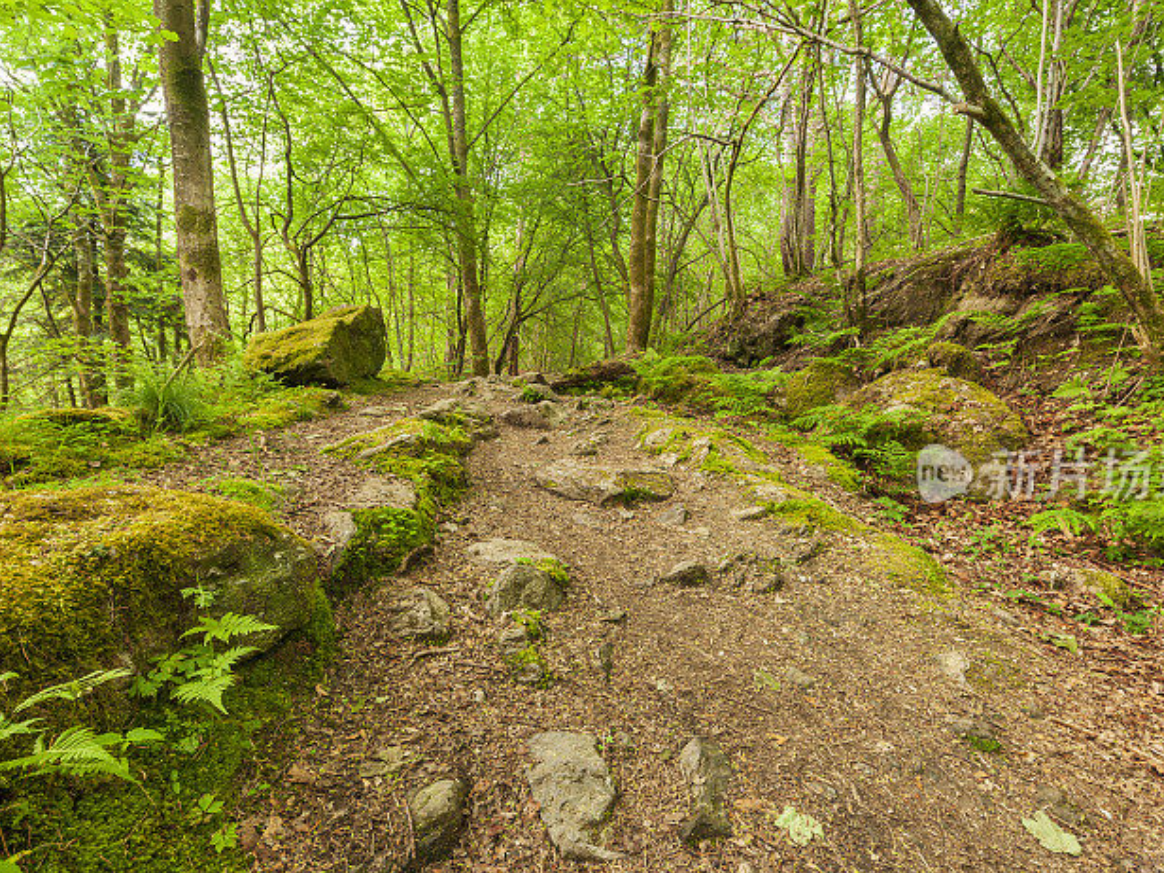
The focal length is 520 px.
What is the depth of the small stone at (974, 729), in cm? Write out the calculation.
Endpoints: (947, 726), (994, 731)
Actual size ≈ 26.8 cm
Size in pixels = √((994 − 947)² + (731 − 726)²) = 47 px
Depth = focal length × actual size ÷ size in pixels = 520 × 26.8 ÷ 47 = 296.5 cm
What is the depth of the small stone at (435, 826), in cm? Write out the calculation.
Endpoints: (438, 780), (437, 858)
Actual size ≈ 31.7 cm
Size in pixels = √((438 − 437)² + (858 − 780)²) = 78 px
Depth = focal length × actual size ÷ size in pixels = 520 × 31.7 ÷ 78 = 211.3 cm
